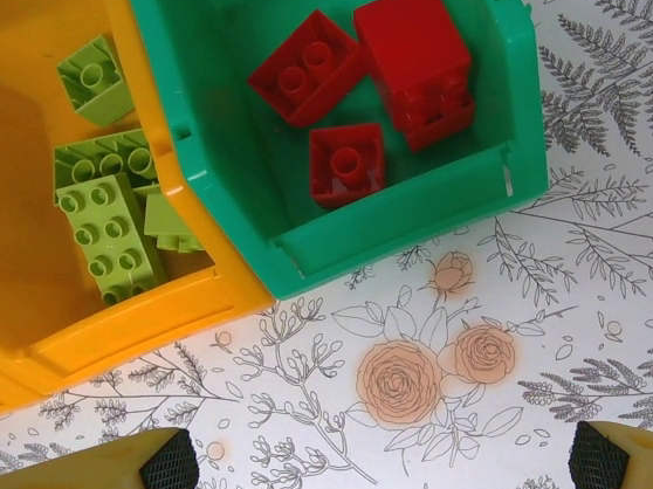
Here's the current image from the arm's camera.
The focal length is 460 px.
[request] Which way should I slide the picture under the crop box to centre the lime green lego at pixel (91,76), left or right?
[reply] right
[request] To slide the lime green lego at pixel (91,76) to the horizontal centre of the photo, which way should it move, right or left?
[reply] right
